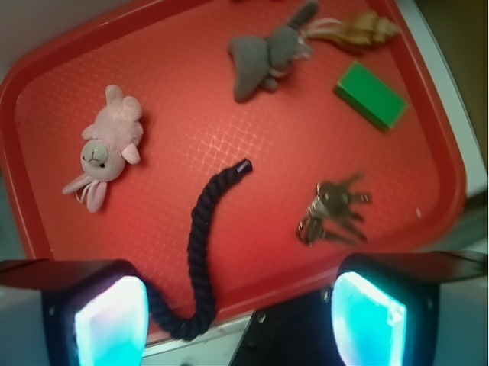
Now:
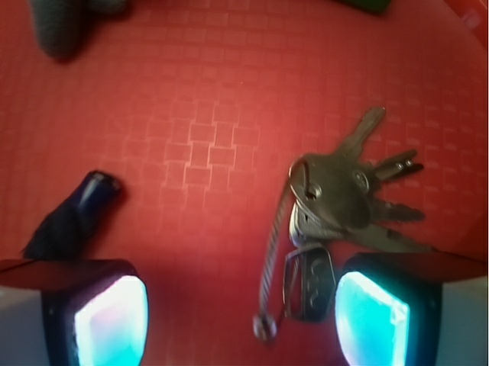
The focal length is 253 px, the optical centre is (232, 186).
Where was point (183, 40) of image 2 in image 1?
[295, 114]
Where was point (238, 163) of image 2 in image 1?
[300, 174]
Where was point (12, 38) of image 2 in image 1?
[214, 75]
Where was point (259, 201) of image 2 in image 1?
[302, 192]
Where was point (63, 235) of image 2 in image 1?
[230, 179]
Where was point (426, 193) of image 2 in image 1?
[369, 213]
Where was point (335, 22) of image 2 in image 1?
[361, 128]
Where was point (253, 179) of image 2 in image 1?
[303, 183]
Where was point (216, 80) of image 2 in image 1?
[302, 137]
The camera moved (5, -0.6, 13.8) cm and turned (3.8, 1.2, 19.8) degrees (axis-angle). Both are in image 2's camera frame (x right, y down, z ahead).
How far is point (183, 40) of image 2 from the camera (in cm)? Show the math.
Same point in image 1: (295, 114)
Lens distortion: small
Without the rotation = (295, 114) rotated by (-3.8, -1.2, -19.8) degrees = (264, 116)
Shift in x = 264 - 183 = 81 px
Pixels from centre = 264 - 232 = 32 px
Depth = (focal length * move right - pixels from centre * move ahead) / shift = (253 * 5 - 32 * 13.8) / 81 = (1265 - 441.6) / 81 = 823.4 / 81 = 10.2 cm
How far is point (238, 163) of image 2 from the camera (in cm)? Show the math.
Same point in image 1: (300, 174)
Lens distortion: small
Without the rotation = (300, 174) rotated by (-3.8, -1.2, -19.8) degrees = (289, 169)
Shift in x = 289 - 238 = 51 px
Pixels from centre = 289 - 232 = 57 px
Depth = (focal length * move right - pixels from centre * move ahead) / shift = (253 * 5 - 57 * 13.8) / 51 = (1265 - 786.6) / 51 = 478.4 / 51 = 9.4 cm
